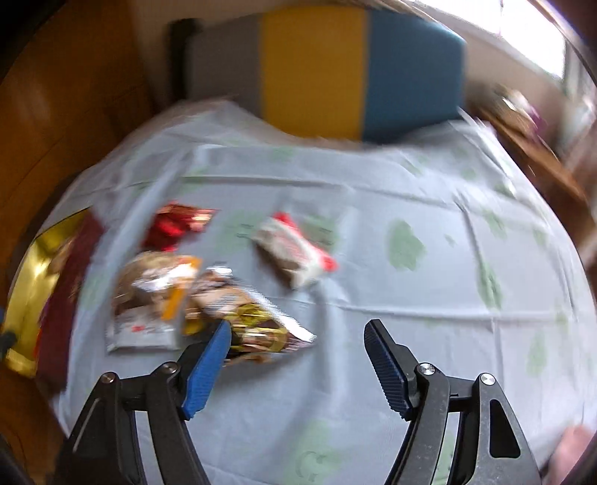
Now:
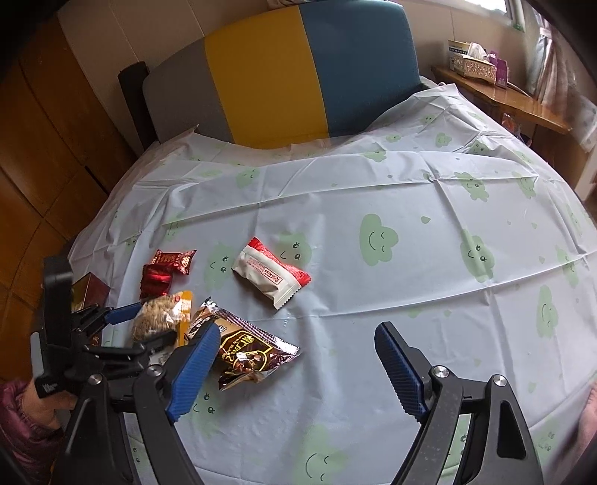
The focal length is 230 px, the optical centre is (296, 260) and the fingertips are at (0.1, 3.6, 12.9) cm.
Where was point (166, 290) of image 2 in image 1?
[173, 244]
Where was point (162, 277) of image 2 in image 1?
[171, 231]
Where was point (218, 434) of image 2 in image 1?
[201, 414]
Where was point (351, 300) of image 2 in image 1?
[372, 298]
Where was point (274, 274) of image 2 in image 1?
[300, 253]
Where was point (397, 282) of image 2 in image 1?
[418, 292]
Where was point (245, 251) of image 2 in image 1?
[272, 223]
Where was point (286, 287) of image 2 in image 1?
[309, 270]
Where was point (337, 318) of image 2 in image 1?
[357, 313]
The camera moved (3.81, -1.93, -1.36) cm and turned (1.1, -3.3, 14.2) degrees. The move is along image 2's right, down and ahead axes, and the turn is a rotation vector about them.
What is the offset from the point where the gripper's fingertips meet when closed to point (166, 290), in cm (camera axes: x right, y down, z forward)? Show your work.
Same point in image 1: (173, 244)
Lens distortion: too large to triangulate
Depth ≈ 25.5 cm
Right of the camera ≈ -16.5 cm
Down from the camera ≈ 3.7 cm
Offset = (right, down, depth) − fingertips = (-16.5, 3.7, 25.5) − (0.1, 3.6, 12.9) = (-16.6, 0.1, 12.6) cm
Between the fingers? no
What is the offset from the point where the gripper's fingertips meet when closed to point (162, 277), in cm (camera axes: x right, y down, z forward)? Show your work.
Same point in image 1: (171, 231)
Lens distortion: too large to triangulate
Depth ≈ 25.8 cm
Right of the camera ≈ -17.2 cm
Down from the camera ≈ 2.2 cm
Offset = (right, down, depth) − fingertips = (-17.2, 2.2, 25.8) − (0.1, 3.6, 12.9) = (-17.3, -1.4, 12.9) cm
Between the fingers? no
